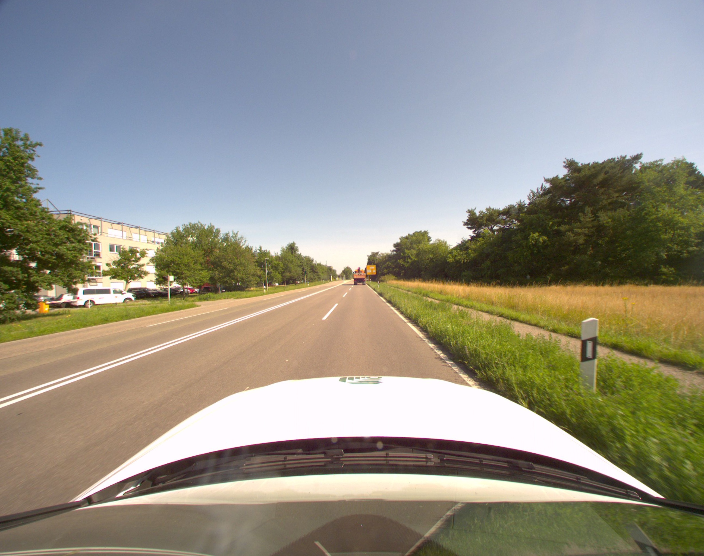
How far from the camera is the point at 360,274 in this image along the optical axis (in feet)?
178

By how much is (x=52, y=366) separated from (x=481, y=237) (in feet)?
153

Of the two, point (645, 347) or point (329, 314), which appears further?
point (329, 314)

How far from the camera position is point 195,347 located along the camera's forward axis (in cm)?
583

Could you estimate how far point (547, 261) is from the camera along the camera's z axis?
36.3 m

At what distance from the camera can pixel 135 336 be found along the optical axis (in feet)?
25.0

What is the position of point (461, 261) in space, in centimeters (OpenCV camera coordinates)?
(1875, -273, 4724)

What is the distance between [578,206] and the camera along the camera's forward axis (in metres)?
34.7

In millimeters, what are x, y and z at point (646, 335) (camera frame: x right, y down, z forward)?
(6034, 1218, 5494)

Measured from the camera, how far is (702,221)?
25991mm

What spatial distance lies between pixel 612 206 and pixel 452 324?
154 ft

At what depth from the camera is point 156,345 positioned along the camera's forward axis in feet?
20.2

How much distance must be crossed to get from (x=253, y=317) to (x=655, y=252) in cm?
3803

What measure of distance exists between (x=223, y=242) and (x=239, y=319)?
4212cm

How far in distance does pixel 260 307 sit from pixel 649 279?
124 feet

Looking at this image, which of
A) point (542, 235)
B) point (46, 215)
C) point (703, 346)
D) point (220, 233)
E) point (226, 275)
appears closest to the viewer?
point (703, 346)

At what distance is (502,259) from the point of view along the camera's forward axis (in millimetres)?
40127

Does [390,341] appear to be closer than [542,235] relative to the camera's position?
Yes

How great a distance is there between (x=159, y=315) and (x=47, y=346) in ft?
22.4

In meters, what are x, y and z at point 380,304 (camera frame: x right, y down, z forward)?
(1.30, 1.54, 14.57)

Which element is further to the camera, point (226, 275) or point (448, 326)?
point (226, 275)

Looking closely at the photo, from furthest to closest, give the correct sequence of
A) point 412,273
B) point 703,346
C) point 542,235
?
point 412,273, point 542,235, point 703,346

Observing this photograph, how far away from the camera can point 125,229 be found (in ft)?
165
